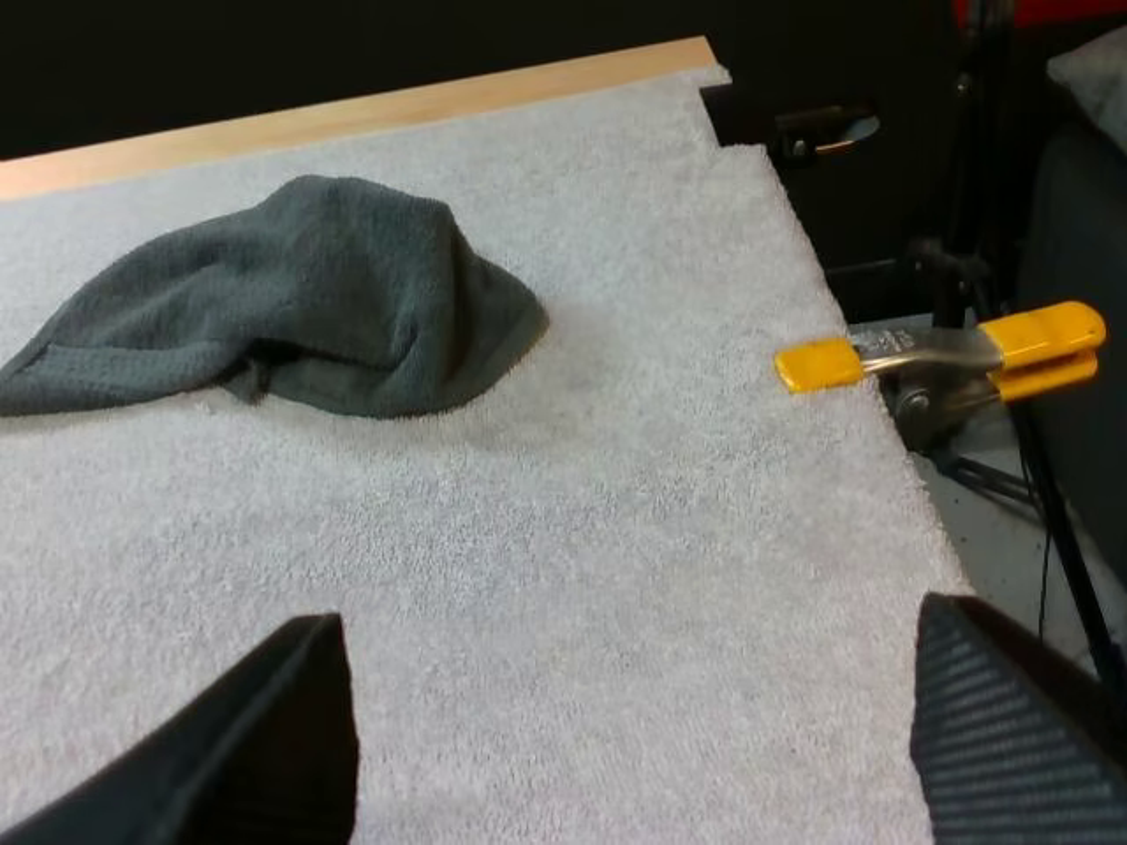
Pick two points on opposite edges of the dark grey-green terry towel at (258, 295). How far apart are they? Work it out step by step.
True span ≈ 22.1 cm
Edges: (75, 295), (534, 297)
Span in the image = √((534 - 75)² + (297 - 295)²) = 459 px
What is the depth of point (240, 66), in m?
0.83
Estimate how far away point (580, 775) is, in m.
0.34
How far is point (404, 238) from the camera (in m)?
0.47
